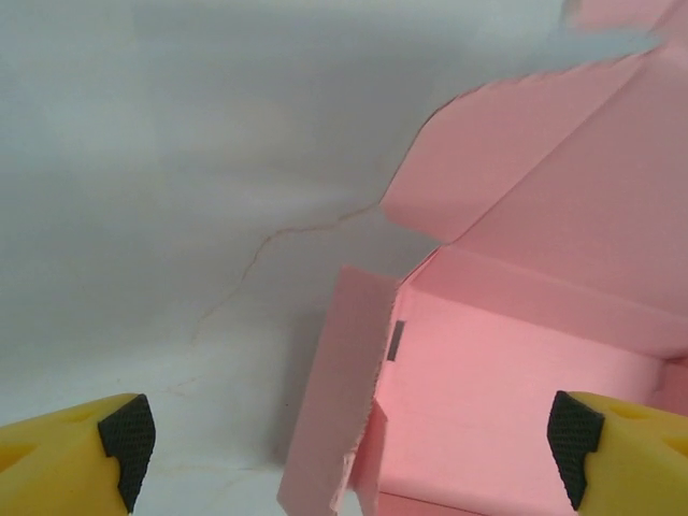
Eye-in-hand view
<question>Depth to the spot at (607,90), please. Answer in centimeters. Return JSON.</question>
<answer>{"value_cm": 9.0}</answer>
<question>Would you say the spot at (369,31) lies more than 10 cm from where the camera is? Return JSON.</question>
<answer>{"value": true}</answer>
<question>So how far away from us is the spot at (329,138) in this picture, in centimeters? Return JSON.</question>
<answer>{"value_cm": 25.8}</answer>
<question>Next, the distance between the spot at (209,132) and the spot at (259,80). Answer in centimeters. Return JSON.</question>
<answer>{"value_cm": 5.0}</answer>
